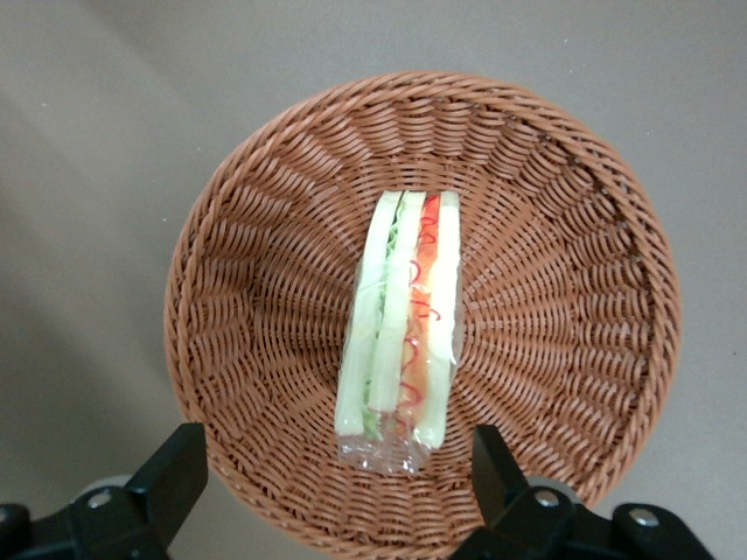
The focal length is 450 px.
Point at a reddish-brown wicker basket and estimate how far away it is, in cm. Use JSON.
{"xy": [232, 303], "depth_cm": 29.1}
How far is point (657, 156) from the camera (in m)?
0.296
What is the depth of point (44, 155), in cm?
29.7
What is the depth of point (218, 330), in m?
0.285
